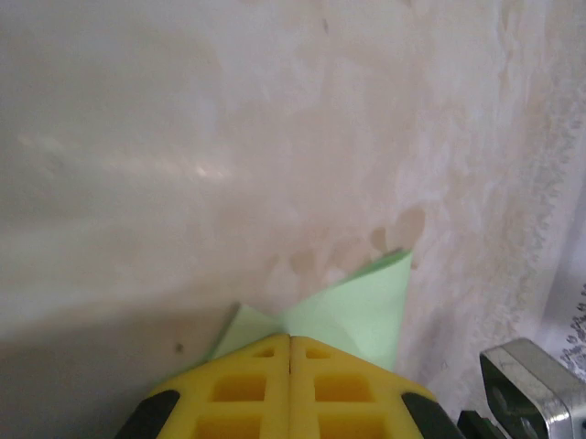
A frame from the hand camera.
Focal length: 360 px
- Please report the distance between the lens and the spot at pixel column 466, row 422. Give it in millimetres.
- approx. 202 mm
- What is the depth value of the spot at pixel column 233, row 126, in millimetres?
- approx. 67 mm
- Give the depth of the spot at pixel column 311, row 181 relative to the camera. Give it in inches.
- approx. 3.4 in
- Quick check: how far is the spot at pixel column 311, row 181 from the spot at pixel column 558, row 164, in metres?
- approx. 0.363 m
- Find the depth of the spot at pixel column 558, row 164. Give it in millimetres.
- approx. 341 mm
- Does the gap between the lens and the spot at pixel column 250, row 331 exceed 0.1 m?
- no
